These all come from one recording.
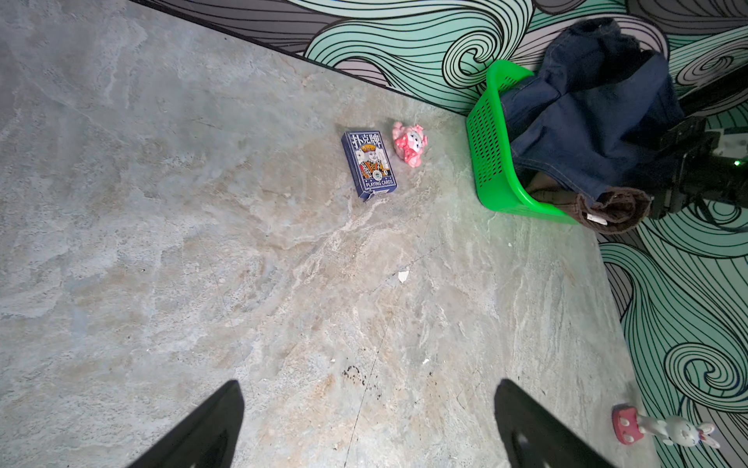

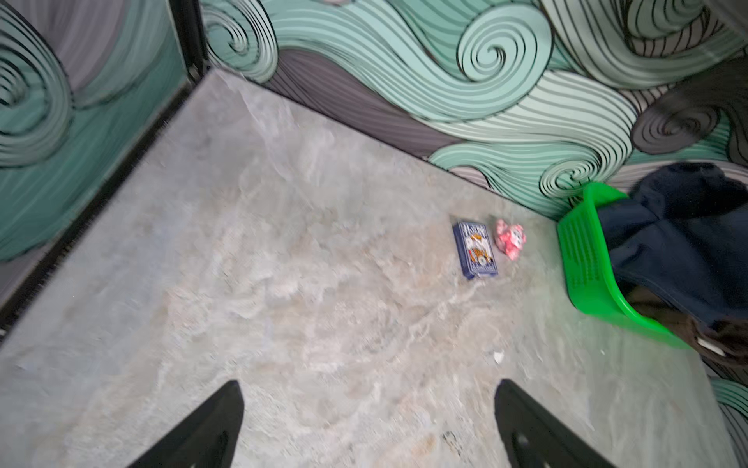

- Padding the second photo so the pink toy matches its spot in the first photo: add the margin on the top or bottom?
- Bottom.
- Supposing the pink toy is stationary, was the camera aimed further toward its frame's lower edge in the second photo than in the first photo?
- No.
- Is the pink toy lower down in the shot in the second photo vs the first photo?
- Yes.
